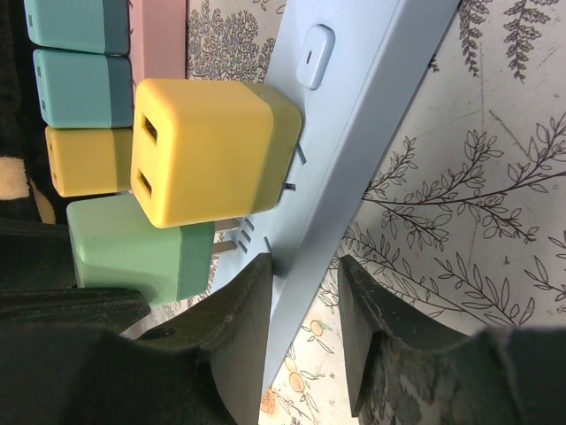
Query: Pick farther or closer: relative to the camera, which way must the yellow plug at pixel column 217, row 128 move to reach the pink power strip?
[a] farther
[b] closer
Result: [a] farther
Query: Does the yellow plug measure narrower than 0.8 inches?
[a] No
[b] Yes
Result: [a] No
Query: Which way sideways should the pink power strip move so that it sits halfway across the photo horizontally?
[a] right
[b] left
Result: [a] right
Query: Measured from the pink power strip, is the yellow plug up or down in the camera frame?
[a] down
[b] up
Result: [a] down
